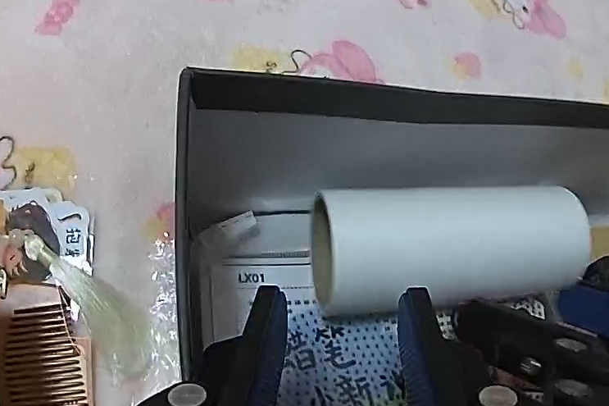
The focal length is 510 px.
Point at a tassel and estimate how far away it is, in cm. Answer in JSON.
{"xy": [119, 326], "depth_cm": 17.9}
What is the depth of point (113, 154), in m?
0.210
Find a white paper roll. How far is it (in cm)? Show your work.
Pixel: (461, 244)
Edge pixels: (449, 188), (452, 304)
Size in the image = √((452 − 449)² + (304 − 188)²) = 116 px
Real size ≈ 3.9 cm
Distance from the camera = focal length × real size ÷ size in the image = 510 × 3.9 ÷ 116 = 17.1 cm
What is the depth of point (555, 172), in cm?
21.6
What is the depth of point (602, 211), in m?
0.270
